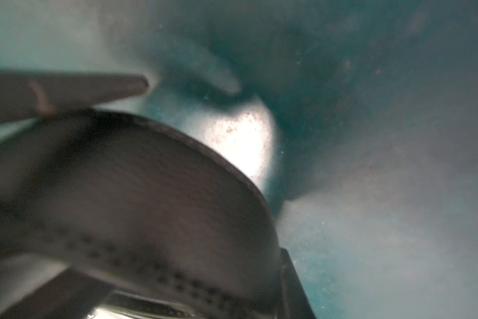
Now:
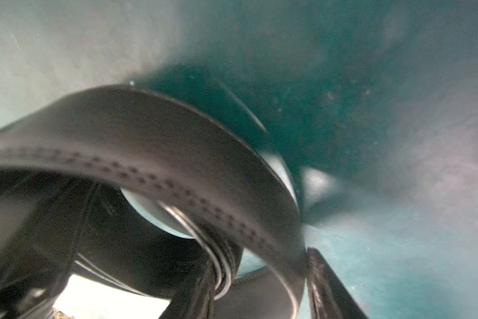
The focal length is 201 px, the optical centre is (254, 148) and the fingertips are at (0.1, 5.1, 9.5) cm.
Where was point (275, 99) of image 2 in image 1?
[298, 50]
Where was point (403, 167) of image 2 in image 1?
[377, 149]
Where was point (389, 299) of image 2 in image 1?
[321, 275]
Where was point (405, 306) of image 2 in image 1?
[331, 283]
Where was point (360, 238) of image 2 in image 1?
[319, 211]
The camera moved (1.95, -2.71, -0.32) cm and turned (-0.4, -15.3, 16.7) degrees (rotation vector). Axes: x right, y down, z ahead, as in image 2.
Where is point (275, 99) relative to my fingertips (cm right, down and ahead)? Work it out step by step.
In image 1: (298, 50)
Lens distortion: small
Corrected for the turn = (298, 50) rotated by (0.4, 15.3, -16.7) degrees = (324, 23)
Shift in y = 23 - 99 = -76 px
Pixels from centre = 23 - 148 = -125 px
Depth = (focal length * move down - pixels from centre * move ahead) / shift = (201 * (-2.71) - (-125) * (-0.32)) / (-76) = (-544.71 - 40) / (-76) = -584.71 / (-76) = 7.7 cm
Right of the camera = (x - centre x) * depth / focal length = (275 - 254) * 7.7 / 201 = 0.8 cm
Down from the camera = (y - centre y) * depth / focal length = (99 - 148) * 7.7 / 201 = -1.9 cm
From the fingertips = (right, down, depth) - fingertips = (0.8, -1.9, 7.7) - (0.1, 5.1, 9.5) = (0.7, -7.0, -1.8) cm
Between the fingers? no
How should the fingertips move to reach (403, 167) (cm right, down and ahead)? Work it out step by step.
In image 1: (377, 149)
Lens distortion: small
Corrected for the turn = (377, 149) rotated by (0.4, 15.3, -16.7) degrees = (460, 95)
Shift in y = 95 - 167 = -72 px
Pixels from centre = 95 - 148 = -53 px
Depth = (focal length * move down - pixels from centre * move ahead) / shift = (201 * (-2.71) - (-53) * (-0.32)) / (-72) = (-544.71 - 16.96) / (-72) = -561.67 / (-72) = 7.8 cm
Right of the camera = (x - centre x) * depth / focal length = (403 - 254) * 7.8 / 201 = 5.8 cm
Down from the camera = (y - centre y) * depth / focal length = (167 - 148) * 7.8 / 201 = 0.7 cm
From the fingertips = (right, down, depth) - fingertips = (5.8, 0.7, 7.8) - (0.1, 5.1, 9.5) = (5.7, -4.4, -1.7) cm
Between the fingers? no
